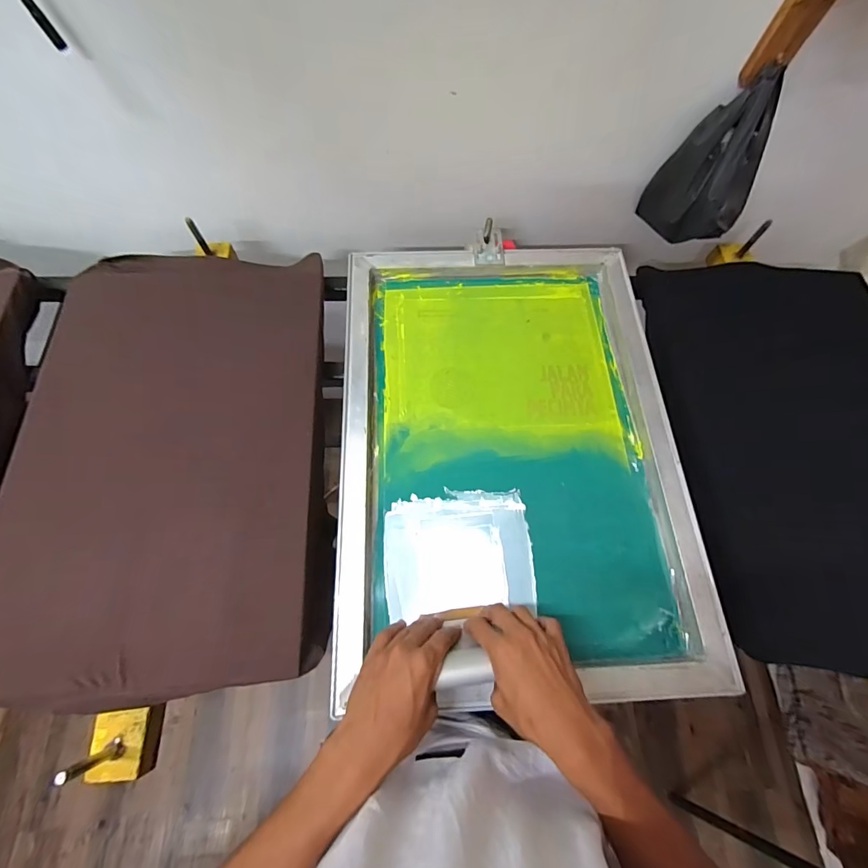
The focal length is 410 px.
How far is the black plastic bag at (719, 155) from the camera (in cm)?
64.7
